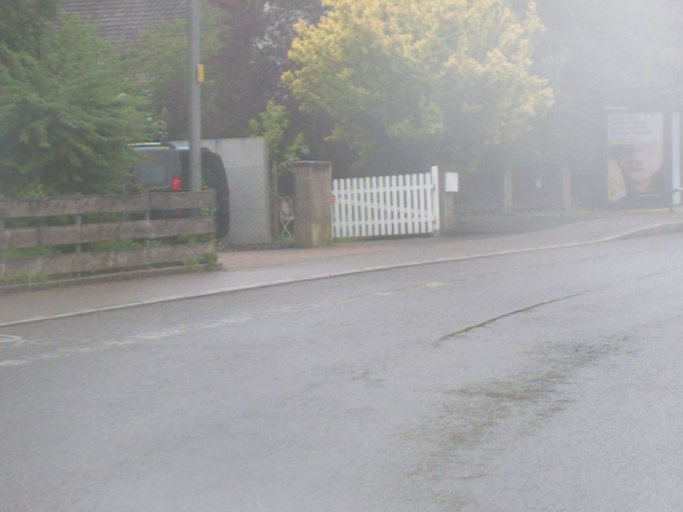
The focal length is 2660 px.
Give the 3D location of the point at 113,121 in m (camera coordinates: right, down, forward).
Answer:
(-2.45, -1.44, 28.54)

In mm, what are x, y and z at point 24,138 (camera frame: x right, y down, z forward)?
(-3468, -1277, 29072)

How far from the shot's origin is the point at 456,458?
13097 millimetres

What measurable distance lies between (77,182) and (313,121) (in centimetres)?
2857

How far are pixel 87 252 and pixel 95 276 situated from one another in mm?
364

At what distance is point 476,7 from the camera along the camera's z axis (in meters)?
45.1

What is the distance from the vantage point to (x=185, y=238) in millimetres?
31600

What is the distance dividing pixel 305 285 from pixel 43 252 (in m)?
3.01

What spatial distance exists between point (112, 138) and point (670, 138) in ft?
80.5

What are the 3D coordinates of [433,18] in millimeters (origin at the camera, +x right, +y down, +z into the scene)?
(1590, -4078, 45753)

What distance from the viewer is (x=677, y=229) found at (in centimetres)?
4573

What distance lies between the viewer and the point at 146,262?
29069mm

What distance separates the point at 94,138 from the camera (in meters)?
28.6

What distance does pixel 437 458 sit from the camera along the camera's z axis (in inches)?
514

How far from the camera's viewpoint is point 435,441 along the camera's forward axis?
14038 mm

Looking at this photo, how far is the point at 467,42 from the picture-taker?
1763 inches

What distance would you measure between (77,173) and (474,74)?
641 inches
